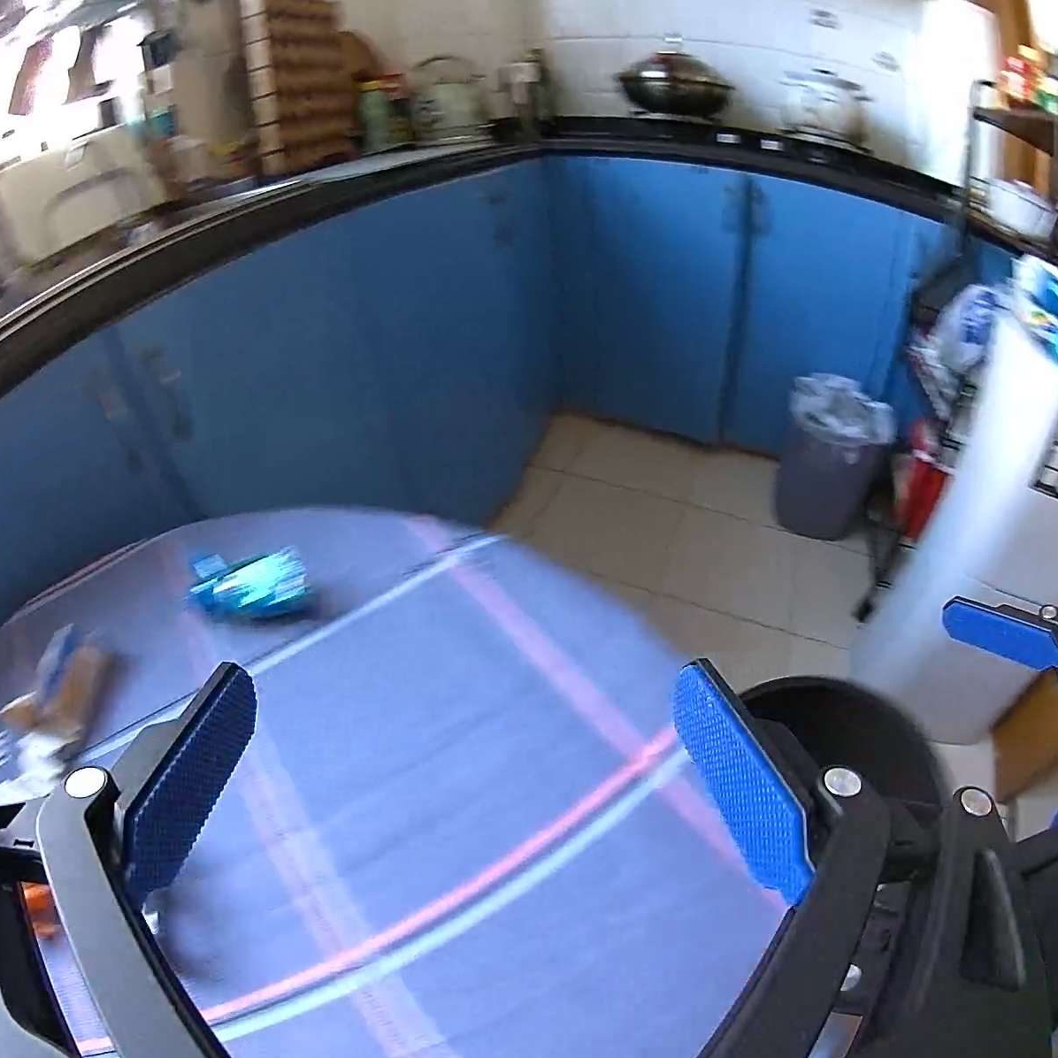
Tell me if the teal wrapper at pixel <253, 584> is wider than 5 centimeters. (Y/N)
N
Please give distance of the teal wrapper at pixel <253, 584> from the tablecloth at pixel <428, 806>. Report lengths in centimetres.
Roughly 16.1 centimeters
